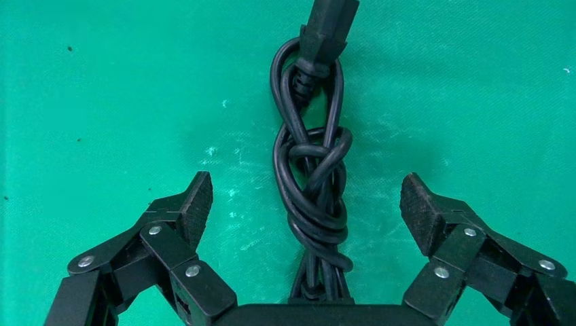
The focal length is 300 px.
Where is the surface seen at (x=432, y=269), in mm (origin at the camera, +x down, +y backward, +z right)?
(30, -85, 41)

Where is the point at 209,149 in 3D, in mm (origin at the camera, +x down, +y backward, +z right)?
(-10, -170, -46)

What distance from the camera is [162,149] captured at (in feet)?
0.564

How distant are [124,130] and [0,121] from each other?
77mm

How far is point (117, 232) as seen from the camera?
17.9cm

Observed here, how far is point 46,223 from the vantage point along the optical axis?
0.599 feet

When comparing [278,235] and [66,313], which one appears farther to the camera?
[278,235]

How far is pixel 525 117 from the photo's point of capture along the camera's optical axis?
0.520 ft

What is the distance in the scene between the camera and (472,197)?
16.6 cm

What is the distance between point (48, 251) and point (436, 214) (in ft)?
0.735

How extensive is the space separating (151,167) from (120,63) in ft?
0.202

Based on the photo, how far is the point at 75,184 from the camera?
17.8 cm

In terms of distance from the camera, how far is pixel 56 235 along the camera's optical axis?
0.183 meters

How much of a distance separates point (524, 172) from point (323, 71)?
125 mm

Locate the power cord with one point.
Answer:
(313, 191)

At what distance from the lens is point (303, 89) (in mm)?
151

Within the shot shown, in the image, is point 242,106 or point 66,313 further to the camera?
point 242,106
